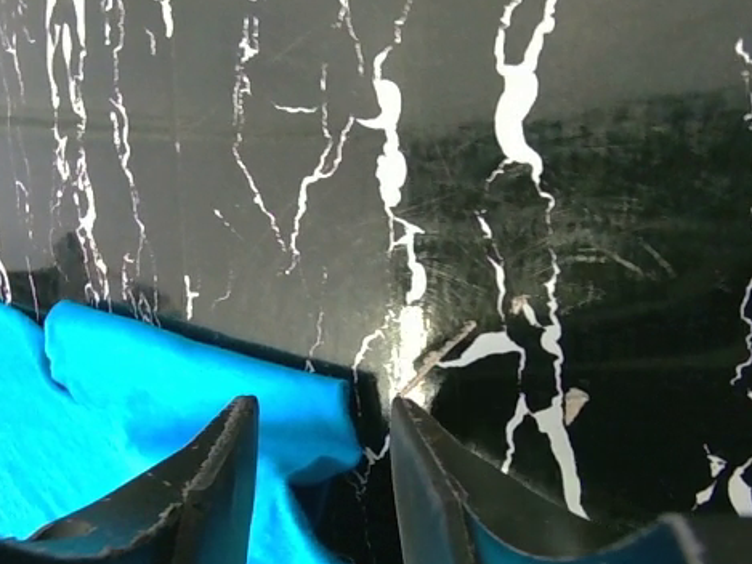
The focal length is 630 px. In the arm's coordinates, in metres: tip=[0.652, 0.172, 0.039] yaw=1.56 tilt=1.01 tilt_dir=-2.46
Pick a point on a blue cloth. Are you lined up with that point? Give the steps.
Blue cloth: at (44, 415)
Going straight down, the gripper lands at: (381, 390)
Error right in the picture ≈ -0.243 m
Error up in the picture ≈ -0.060 m
Picture right, in the arm's axes = (cos(yaw), sin(yaw)) = (cos(1.56), sin(1.56)) = (0.011, 1.000)
Picture up, in the arm's axes = (-sin(yaw), cos(yaw)) = (-1.000, 0.011)
Move = error right × picture right + error up × picture up = -0.243 × (0.011, 1.000) + (-0.060) × (-1.000, 0.011) = (0.057, -0.244) m
Goal = tip + move = (0.652, 0.172) + (0.057, -0.244) = (0.709, -0.072) m
Length of the move = √(0.057² + (-0.244)²) = 0.251 m
Lined up (within 0.02 m)? 0.251 ≥ 0.02, so no
